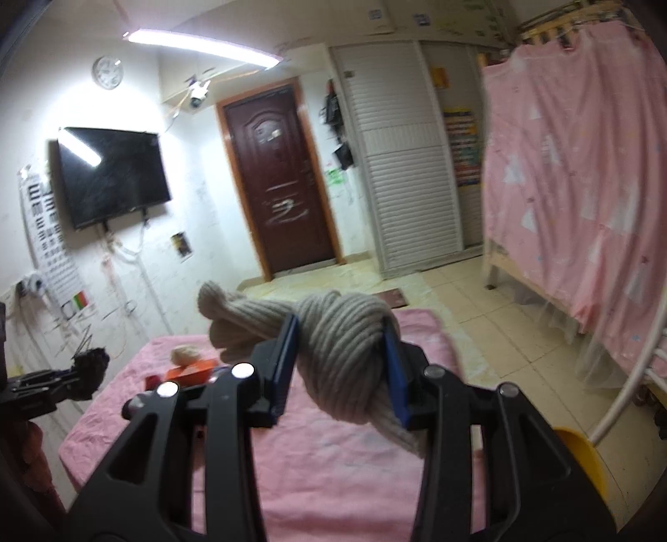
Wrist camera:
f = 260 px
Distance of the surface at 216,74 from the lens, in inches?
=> ~58.7 in
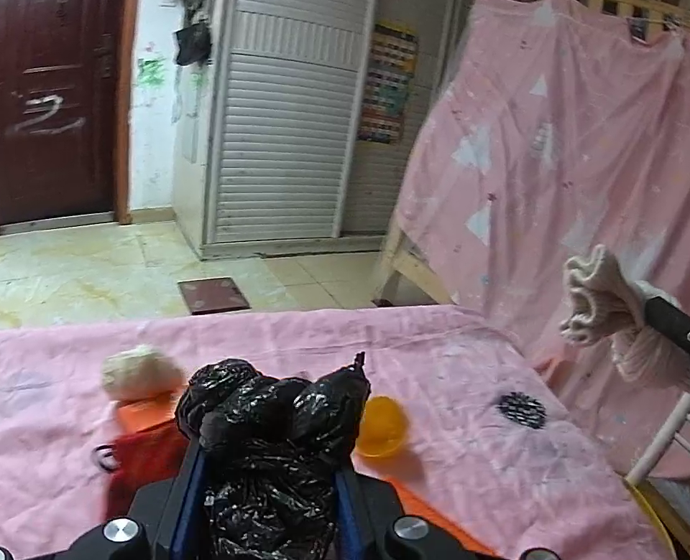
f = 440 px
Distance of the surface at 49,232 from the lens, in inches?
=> ~82.7 in
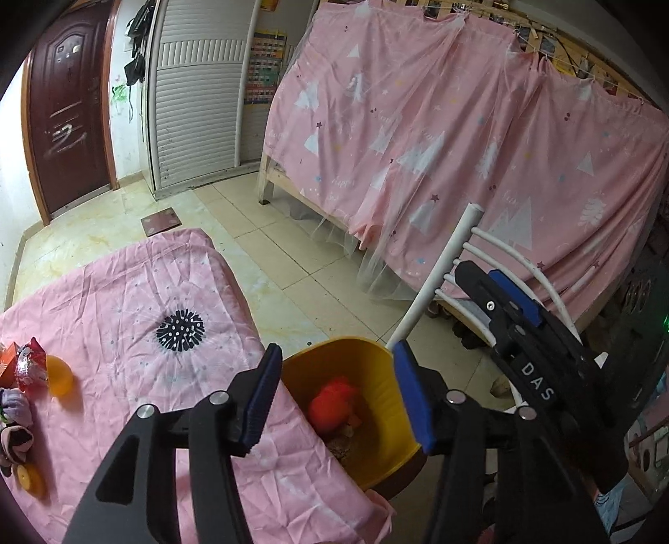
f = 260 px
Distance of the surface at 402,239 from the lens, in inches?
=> ~43.8 in
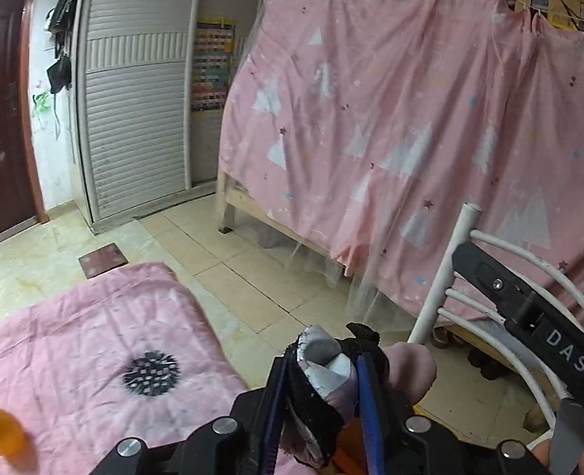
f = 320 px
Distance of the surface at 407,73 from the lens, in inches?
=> ~40.1 in
